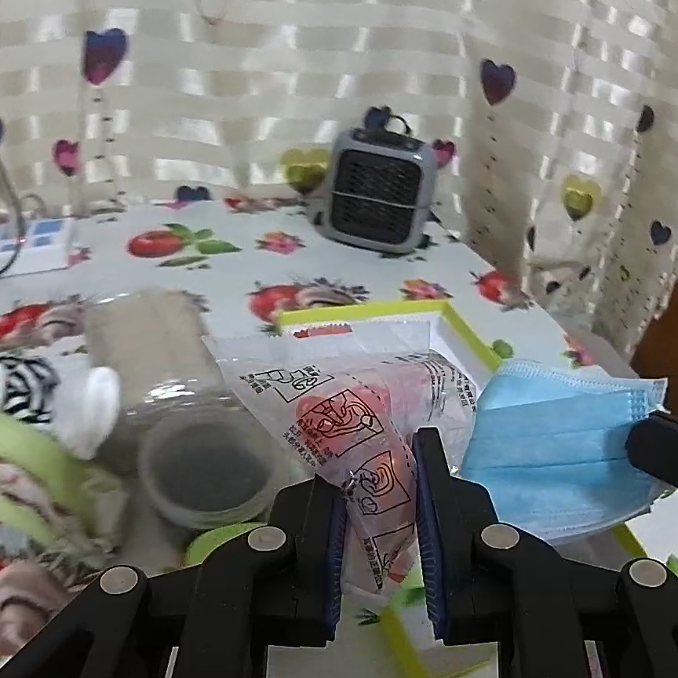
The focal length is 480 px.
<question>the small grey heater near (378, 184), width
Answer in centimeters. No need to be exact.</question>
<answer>From the image, the width of the small grey heater near (378, 184) is estimated at 12 cm.</answer>
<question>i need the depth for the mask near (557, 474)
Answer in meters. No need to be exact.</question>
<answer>The range from the camera to the mask near (557, 474) is 0.16 m.</answer>
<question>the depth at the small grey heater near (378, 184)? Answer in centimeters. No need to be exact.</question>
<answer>Measured from the camera, the small grey heater near (378, 184) is 51 cm away.</answer>
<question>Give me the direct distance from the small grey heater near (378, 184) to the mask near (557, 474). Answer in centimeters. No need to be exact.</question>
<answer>Going straight from the small grey heater near (378, 184) to the mask near (557, 474) covers 41 cm.</answer>
